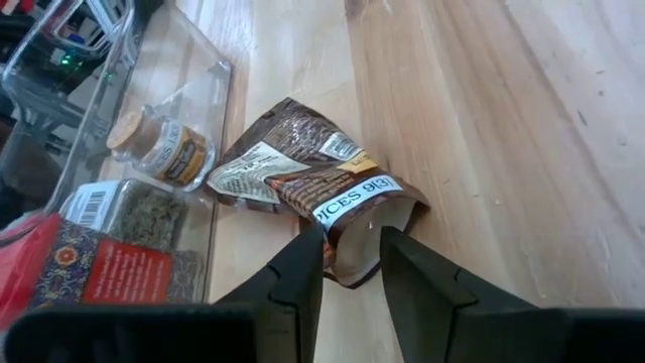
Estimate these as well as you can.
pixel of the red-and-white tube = not in the image
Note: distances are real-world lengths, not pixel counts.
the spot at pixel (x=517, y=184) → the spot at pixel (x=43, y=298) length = 18.3 cm
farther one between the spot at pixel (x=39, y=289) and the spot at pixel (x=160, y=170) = the spot at pixel (x=160, y=170)
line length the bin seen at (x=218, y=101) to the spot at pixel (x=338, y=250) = 19.2 cm
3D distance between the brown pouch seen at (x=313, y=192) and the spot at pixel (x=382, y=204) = 2.7 cm
